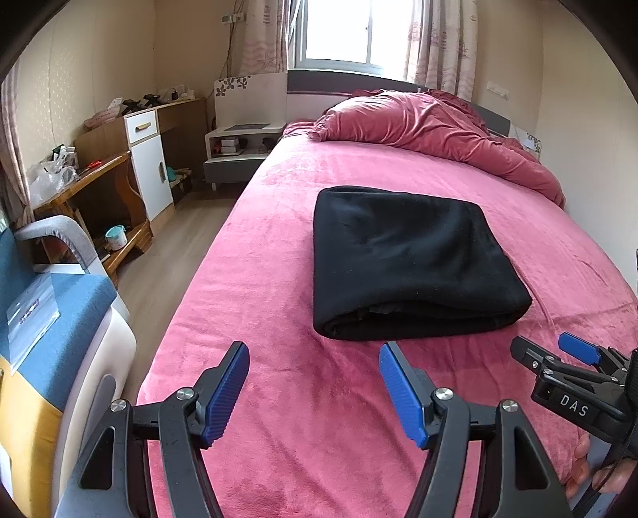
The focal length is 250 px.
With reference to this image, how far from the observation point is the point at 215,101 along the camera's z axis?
1.370 m

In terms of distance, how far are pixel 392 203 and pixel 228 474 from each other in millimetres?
359

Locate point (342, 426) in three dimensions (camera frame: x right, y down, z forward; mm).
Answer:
(24, 130, 181)

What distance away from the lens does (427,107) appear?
3.054ft

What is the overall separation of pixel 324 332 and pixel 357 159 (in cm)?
70.3

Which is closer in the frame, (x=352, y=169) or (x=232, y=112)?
(x=352, y=169)

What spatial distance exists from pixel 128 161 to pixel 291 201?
1024 mm

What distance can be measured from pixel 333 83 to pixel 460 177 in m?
1.196

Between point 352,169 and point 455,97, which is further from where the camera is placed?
point 455,97

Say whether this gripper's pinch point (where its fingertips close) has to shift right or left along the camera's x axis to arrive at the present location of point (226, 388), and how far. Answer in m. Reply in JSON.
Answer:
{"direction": "left", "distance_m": 0.034}

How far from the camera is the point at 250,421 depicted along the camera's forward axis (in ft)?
0.598

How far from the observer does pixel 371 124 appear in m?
0.910

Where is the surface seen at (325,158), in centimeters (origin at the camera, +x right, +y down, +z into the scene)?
(3.6, -38.9, 73.9)

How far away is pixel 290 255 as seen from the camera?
351 millimetres

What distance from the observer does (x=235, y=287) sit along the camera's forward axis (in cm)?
30.0

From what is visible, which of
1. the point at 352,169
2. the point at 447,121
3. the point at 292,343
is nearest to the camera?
the point at 292,343

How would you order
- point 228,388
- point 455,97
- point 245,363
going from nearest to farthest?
1. point 228,388
2. point 245,363
3. point 455,97

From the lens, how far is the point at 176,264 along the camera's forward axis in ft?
3.437

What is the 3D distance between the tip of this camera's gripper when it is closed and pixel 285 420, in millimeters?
107

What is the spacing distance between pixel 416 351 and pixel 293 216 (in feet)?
1.033

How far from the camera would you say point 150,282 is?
949 mm

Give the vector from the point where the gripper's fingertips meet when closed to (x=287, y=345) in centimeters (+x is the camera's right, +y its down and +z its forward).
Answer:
(-2.8, 3.5, 10.9)

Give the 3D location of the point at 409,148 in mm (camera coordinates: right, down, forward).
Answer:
(435, -585, 950)

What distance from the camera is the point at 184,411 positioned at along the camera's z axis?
0.062 metres

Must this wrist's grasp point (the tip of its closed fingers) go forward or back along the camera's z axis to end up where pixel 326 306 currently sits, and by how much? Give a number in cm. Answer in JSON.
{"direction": "forward", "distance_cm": 8.2}

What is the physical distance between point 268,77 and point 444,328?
1839 millimetres

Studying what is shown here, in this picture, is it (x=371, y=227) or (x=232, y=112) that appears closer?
(x=371, y=227)
